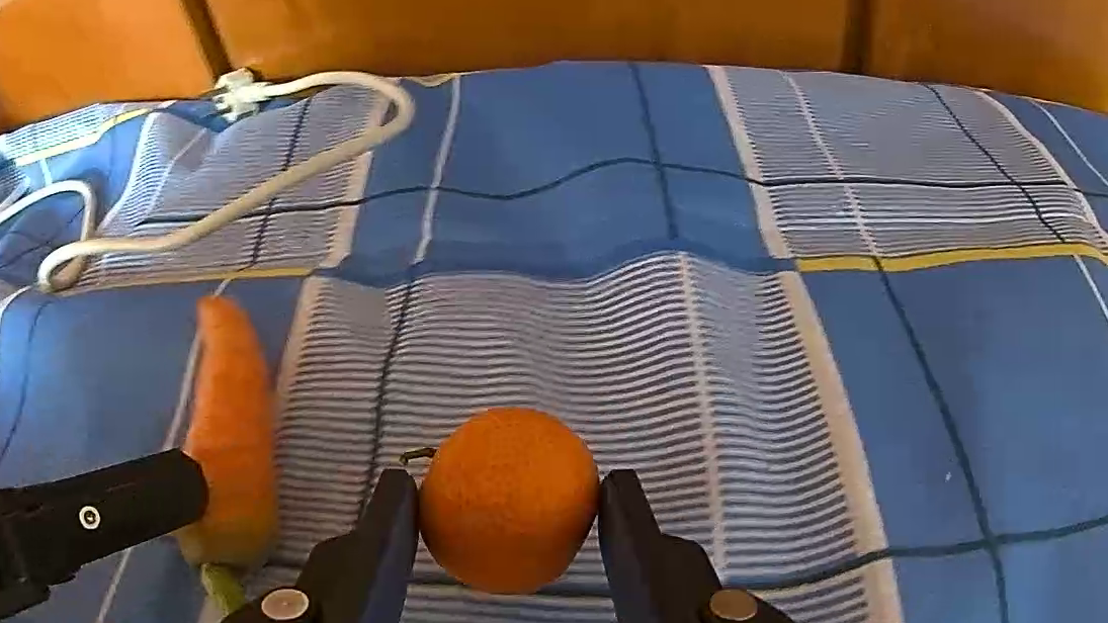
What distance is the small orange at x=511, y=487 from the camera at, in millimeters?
Looks like 111 millimeters.

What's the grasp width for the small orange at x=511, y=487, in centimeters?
I'd put it at 3.2 centimeters.

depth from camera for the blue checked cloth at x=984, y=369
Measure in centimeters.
That's 15.5 centimeters.

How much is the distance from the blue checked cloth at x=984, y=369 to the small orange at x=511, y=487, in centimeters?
Best guess: 15.8 centimeters.

